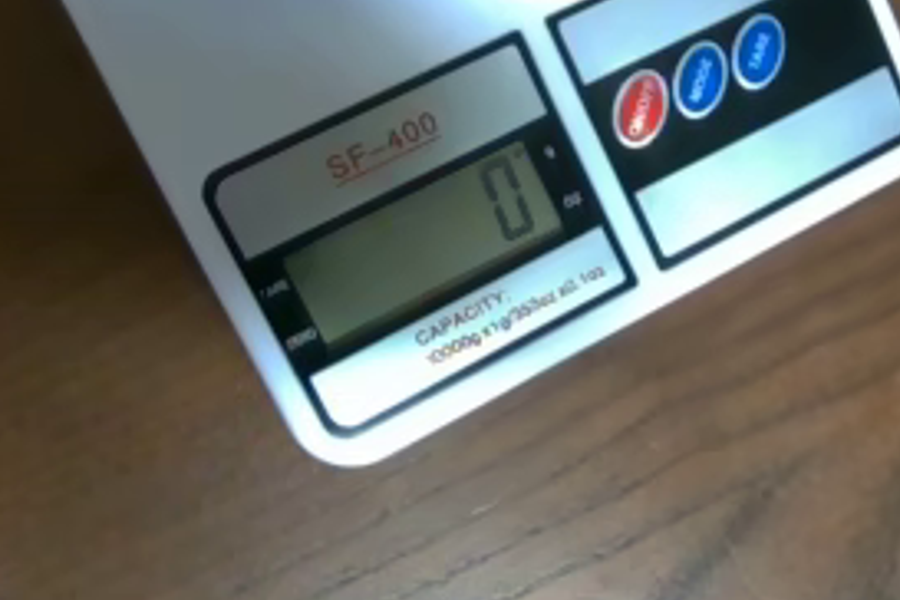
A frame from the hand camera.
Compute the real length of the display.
around 0.051 m

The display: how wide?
around 0.020 m

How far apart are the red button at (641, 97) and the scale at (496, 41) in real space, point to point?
around 0.031 m

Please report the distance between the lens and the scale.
around 0.207 m

